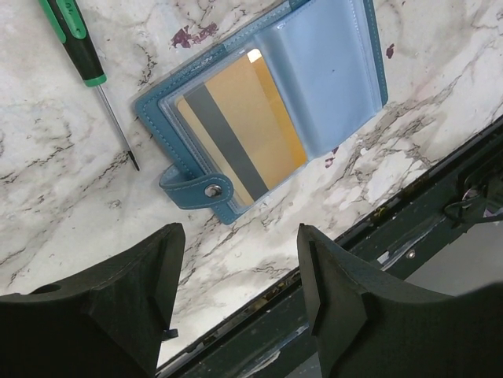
Prompt: Across, is the yellow-gold credit card bigger than 26 millimetres? Return a boolean.
Response: True

Prompt: Work out which of the green-handled screwdriver and the card holder is closer to the camera.
Response: green-handled screwdriver

